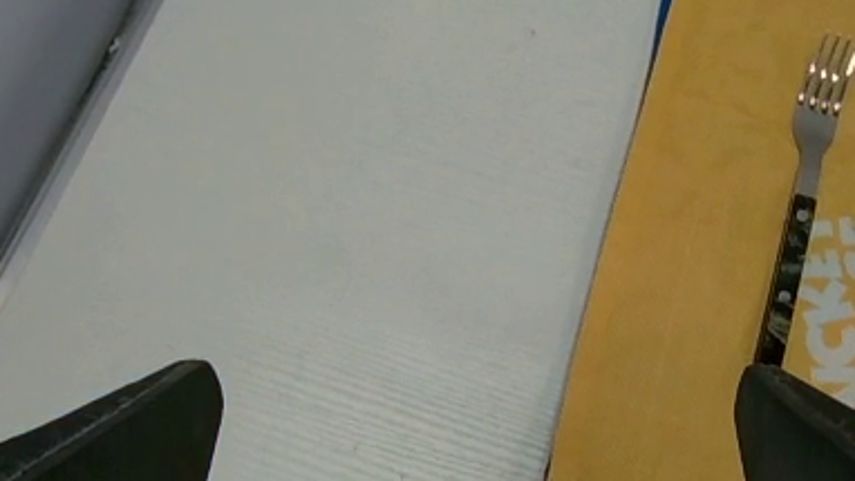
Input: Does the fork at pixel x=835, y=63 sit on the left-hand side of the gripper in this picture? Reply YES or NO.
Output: NO
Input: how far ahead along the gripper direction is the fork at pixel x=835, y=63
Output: 32 centimeters
